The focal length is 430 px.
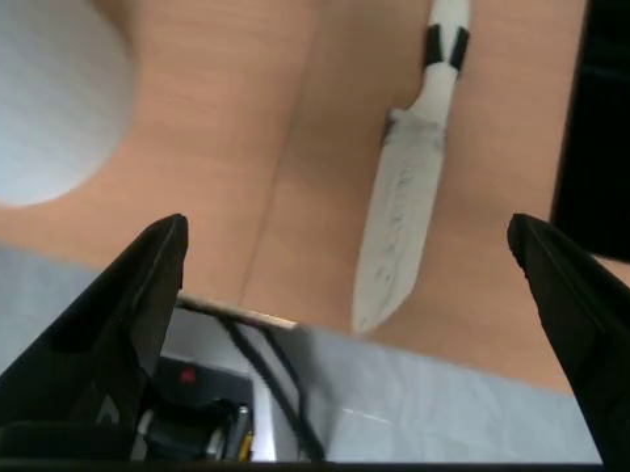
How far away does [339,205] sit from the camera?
330mm

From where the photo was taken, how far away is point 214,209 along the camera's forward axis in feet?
1.089

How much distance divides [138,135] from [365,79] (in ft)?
0.620

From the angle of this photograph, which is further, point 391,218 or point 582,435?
point 582,435

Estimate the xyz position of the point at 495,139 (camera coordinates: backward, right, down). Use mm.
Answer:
(-337, 142, -76)

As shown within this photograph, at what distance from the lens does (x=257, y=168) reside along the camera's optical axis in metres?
0.338

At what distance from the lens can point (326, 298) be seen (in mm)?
315

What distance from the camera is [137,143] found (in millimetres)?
345

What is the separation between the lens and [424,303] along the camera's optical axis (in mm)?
311

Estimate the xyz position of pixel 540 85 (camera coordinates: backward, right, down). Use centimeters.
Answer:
(-34.5, 18.2, -12.2)

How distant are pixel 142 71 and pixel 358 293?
254 millimetres

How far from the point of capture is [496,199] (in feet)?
1.070

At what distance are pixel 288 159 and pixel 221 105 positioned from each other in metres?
0.073

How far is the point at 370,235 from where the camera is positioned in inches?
12.38

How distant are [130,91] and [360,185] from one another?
0.198 meters

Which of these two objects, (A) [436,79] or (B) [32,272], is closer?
(A) [436,79]

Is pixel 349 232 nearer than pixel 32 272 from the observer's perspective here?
Yes

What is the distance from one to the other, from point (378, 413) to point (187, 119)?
0.928 meters

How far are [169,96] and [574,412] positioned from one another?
1.124 m

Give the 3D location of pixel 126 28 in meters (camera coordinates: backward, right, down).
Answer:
(-0.367, -0.160, -0.178)

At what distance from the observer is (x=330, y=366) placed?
108.0 cm
